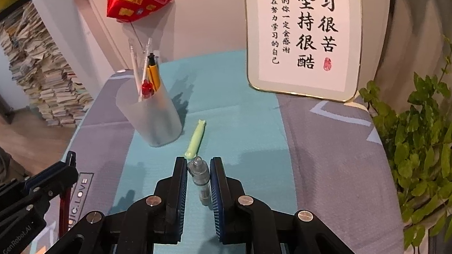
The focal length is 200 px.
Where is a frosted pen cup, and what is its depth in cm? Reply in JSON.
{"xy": [154, 116], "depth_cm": 26.1}
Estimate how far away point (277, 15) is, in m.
0.260
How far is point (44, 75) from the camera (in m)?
0.957
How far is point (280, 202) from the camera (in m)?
0.197
